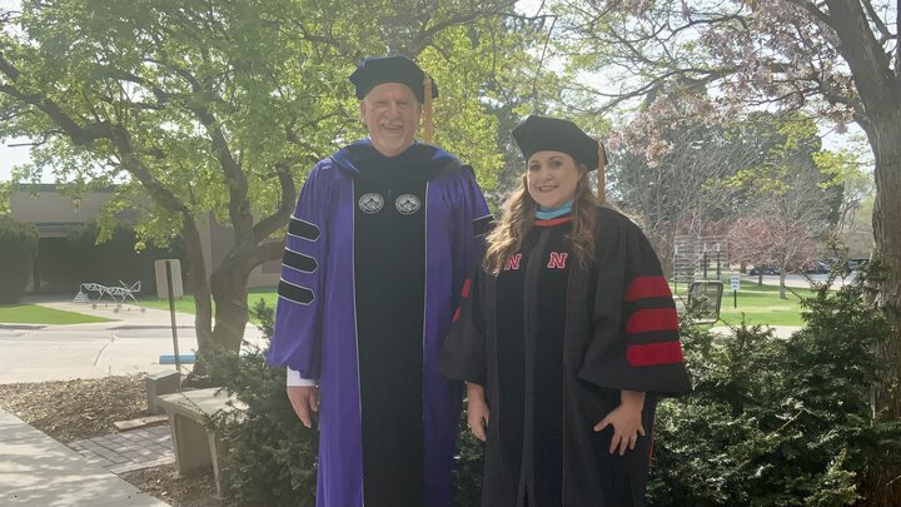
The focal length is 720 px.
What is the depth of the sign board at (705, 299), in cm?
435.9
